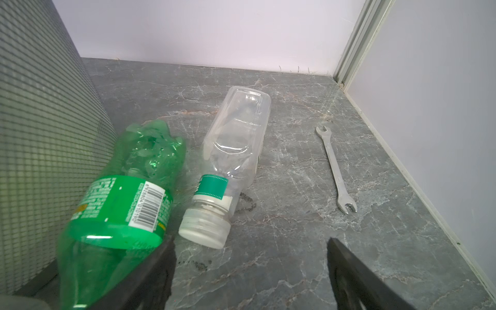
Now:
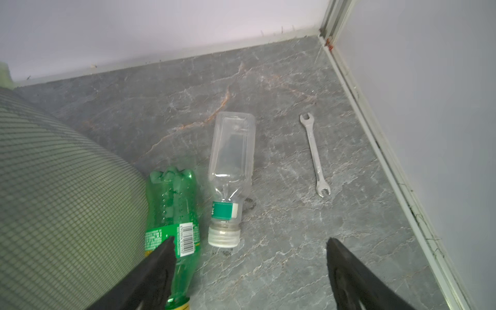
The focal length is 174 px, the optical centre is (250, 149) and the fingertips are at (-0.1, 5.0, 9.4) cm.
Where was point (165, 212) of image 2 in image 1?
[130, 171]
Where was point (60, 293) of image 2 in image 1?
out of view
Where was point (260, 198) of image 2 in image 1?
[262, 199]
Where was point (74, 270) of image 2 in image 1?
out of view
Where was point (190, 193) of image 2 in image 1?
[173, 161]
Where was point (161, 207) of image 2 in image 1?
[127, 162]
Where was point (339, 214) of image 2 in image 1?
[371, 241]
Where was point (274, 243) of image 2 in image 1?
[276, 265]
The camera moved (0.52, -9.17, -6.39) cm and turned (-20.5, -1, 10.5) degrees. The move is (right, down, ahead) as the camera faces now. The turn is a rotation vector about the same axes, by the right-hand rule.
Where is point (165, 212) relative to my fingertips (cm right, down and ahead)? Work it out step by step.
In image 1: (130, 171)
Lens distortion: small
Without the rotation = (130, 171) rotated by (20.5, 1, -10.5) degrees = (135, 130)
Parallax in y = 130 − 212 = -82 px
Pixels from centre = 130 − 149 = -19 px
Depth = (focal length × move down − pixels from centre × move ahead) ÷ parallax = (174 × (-9.17) − (-19) × (-6.39)) ÷ (-82) = (-1595.58 − 121.41) ÷ (-82) = -1716.99 ÷ (-82) = 20.9 cm
Right of the camera ≈ -10.3 cm
Down from the camera ≈ 7.1 cm
From the fingertips = (right, down, depth) − fingertips = (-10.3, 7.1, 20.9) − (-0.1, 5.0, 9.4) = (-10.2, 2.1, 11.5) cm
Between the fingers? no
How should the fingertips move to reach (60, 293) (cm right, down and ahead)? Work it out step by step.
In image 1: out of view, so can't triangulate
Estimated depth ≈ 12.8 cm
Right of the camera ≈ -14.0 cm
Down from the camera ≈ 9.9 cm
From the fingertips = (right, down, depth) − fingertips = (-14.0, 9.9, 12.8) − (-0.1, 5.0, 9.4) = (-13.9, 4.9, 3.4) cm
Between the fingers? no
